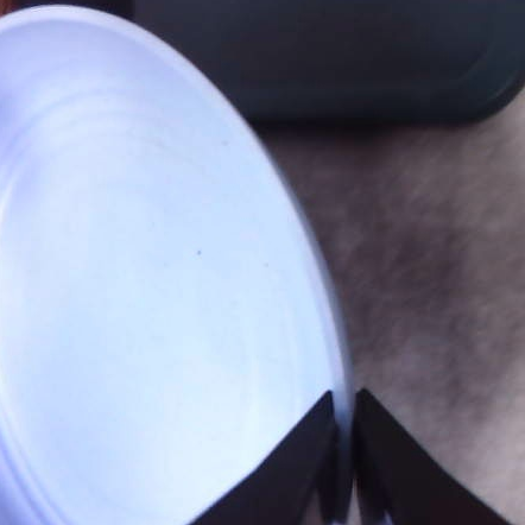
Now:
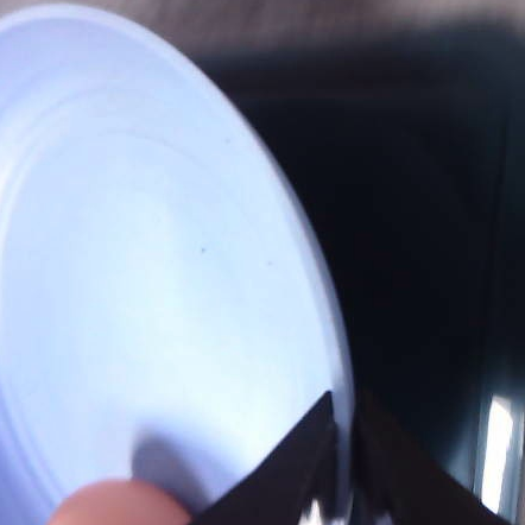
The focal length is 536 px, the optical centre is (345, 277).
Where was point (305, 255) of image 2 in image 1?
moved
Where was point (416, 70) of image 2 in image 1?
out of view
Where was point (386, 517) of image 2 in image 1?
on the gripper
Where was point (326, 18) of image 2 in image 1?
out of view
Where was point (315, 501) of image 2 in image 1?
on the gripper
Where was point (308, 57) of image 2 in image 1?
out of view
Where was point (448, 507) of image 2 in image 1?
on the gripper
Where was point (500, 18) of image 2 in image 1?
out of view
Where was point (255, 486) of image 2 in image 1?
on the gripper
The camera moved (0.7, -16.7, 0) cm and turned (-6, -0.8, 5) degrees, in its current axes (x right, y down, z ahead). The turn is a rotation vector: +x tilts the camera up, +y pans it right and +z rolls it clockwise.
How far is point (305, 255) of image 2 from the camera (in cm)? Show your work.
In image 1: it moved, so can't triangulate
Estimated depth ≈ 10.2 cm
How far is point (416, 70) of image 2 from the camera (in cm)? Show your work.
In image 1: out of view, so can't triangulate
Estimated depth ≈ 13.9 cm
